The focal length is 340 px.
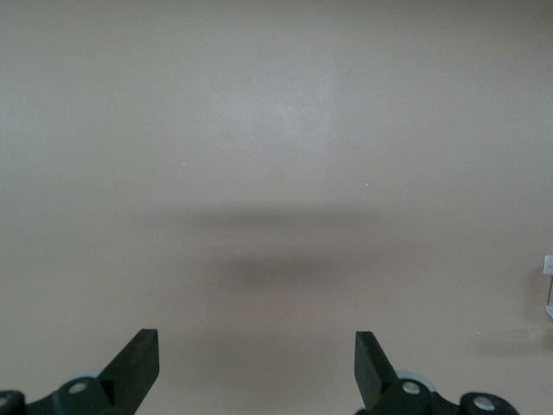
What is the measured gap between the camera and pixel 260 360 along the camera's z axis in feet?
1.809

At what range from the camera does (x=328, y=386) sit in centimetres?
55.8

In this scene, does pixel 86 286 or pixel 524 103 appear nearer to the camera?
pixel 524 103

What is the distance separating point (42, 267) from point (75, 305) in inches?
3.11

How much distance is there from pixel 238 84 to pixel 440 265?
414 millimetres

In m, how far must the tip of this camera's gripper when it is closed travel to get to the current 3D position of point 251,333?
0.405

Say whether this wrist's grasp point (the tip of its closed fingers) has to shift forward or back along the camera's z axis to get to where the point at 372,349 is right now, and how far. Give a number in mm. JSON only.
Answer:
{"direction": "back", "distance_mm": 36}

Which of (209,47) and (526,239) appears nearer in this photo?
(209,47)

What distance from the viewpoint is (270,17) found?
18.41 inches

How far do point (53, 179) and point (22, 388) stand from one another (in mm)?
363

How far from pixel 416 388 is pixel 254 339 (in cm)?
47.7

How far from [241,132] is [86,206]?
0.264 m

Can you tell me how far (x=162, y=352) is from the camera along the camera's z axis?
1.805 ft

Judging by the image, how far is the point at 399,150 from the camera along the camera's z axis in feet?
1.629

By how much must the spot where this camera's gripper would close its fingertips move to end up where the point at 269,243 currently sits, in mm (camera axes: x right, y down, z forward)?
(-5, -13, 355)

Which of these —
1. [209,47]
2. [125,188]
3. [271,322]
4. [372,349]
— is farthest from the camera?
[271,322]

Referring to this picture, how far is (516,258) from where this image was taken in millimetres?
522

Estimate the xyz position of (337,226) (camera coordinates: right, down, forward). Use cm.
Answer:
(8.9, 2.4, 51.5)

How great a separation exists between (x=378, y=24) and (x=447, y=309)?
0.447m

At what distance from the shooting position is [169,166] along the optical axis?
19.76 inches

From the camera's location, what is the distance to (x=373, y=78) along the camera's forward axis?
0.480 metres

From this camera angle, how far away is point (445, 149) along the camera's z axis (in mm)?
496

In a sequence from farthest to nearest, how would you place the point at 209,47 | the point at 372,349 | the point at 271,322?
the point at 271,322, the point at 209,47, the point at 372,349

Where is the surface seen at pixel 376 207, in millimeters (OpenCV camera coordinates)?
(148, -5, 510)

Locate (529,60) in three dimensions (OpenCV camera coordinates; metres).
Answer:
(0.358, -0.215, 0.475)

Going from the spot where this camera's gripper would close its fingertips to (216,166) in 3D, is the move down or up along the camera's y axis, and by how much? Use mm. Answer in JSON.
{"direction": "up", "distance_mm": 129}

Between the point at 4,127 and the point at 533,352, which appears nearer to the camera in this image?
the point at 4,127
